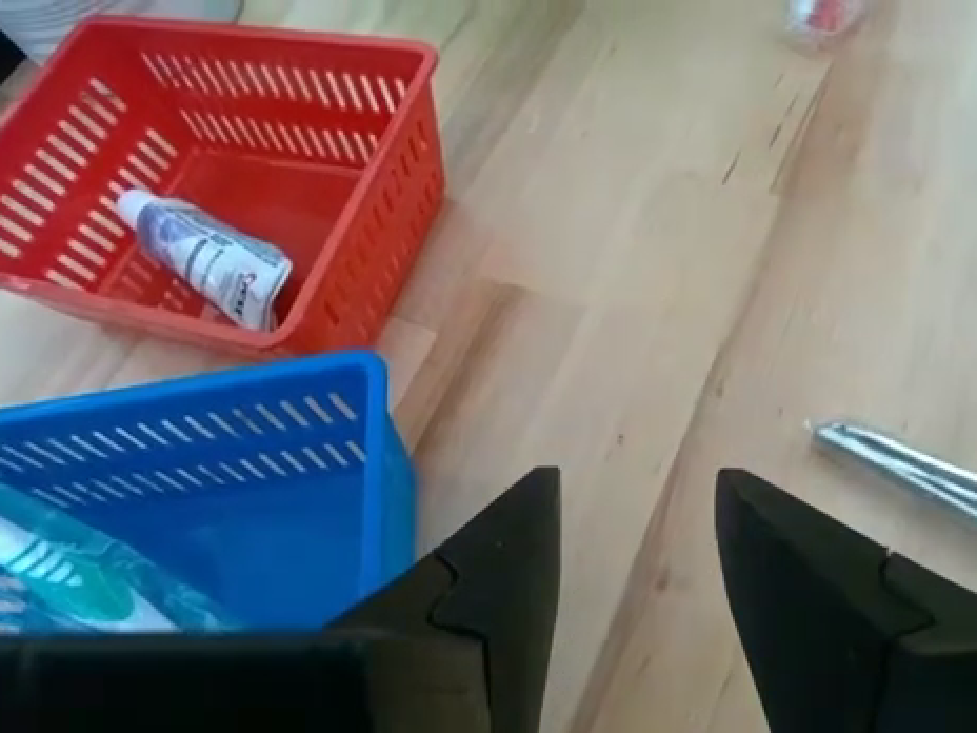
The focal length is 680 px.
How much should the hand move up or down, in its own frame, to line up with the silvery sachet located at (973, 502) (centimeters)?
Down 3.3 centimeters.
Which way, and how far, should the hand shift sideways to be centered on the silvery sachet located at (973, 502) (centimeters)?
Right 9.2 centimeters.
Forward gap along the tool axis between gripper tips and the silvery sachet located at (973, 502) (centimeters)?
5.9 centimeters.
